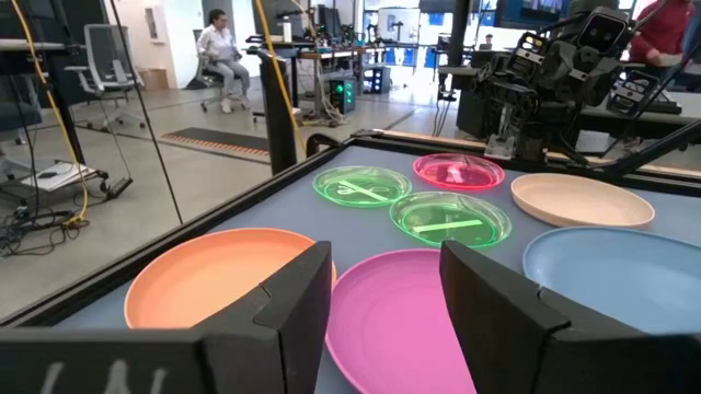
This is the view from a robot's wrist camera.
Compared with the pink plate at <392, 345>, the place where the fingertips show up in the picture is higher.
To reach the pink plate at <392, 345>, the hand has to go right.
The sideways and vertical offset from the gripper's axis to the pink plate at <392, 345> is 2.1 cm right and 15.0 cm down.
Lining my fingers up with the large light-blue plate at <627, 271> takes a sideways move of 28.4 cm right.
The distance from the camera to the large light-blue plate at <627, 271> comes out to 37.9 cm.
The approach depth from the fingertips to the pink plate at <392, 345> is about 13.0 cm.
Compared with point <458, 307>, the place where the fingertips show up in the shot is higher.
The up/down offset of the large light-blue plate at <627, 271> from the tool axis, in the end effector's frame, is 14.6 cm down.
